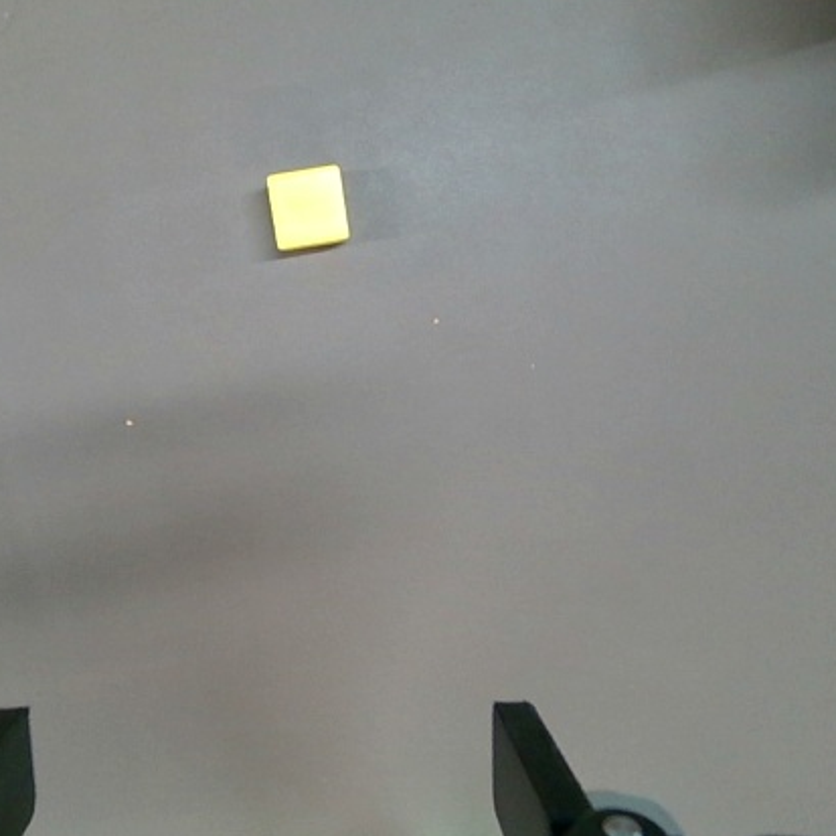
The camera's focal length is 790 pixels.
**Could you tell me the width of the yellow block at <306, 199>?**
about 5.0 centimeters

